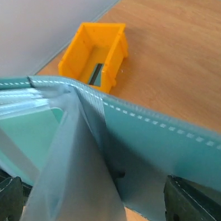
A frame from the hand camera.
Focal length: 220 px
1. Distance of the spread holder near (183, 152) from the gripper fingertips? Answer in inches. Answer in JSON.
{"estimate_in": 1.6}
